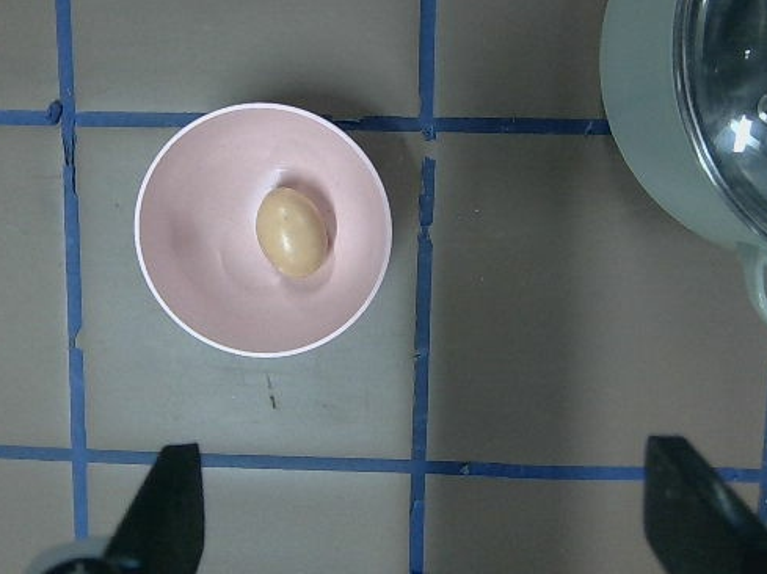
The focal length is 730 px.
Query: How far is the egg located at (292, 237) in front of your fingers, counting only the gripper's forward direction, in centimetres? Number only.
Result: 29
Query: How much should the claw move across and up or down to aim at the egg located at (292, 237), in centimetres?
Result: 6 to the left, 0 up
